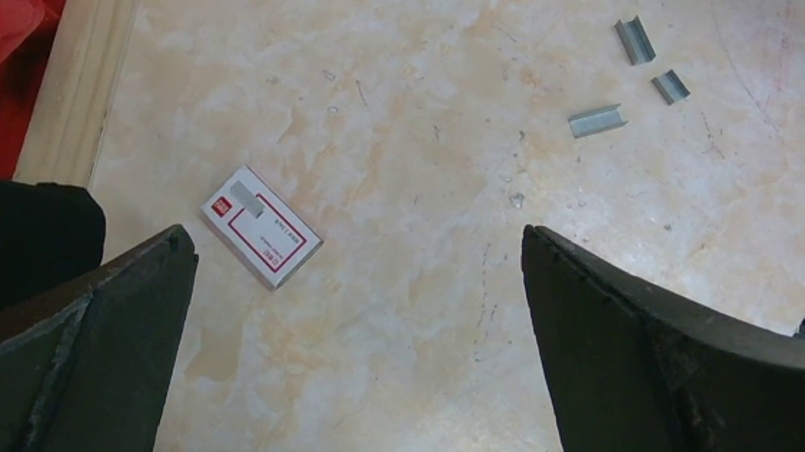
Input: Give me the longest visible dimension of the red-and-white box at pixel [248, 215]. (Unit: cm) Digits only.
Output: 6.7
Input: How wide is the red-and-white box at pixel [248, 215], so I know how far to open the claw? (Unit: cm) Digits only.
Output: 4.0
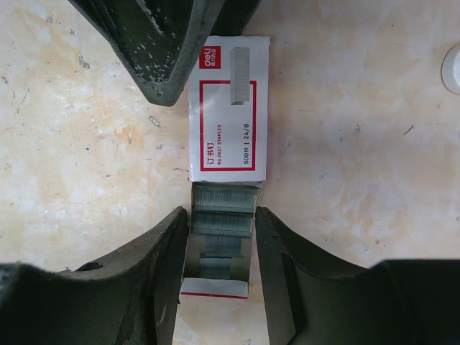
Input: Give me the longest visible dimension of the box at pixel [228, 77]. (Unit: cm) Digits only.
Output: 13.1
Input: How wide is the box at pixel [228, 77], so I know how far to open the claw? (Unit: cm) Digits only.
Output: 3.9
